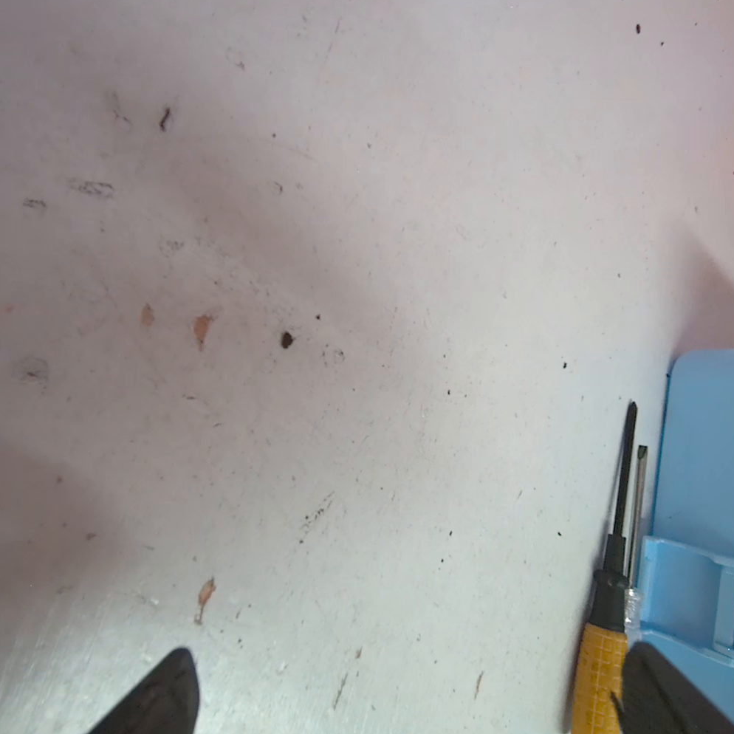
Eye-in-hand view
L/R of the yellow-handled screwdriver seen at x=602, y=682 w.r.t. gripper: right
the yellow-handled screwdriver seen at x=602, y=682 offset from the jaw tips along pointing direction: 9 centimeters
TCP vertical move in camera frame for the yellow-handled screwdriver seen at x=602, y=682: down
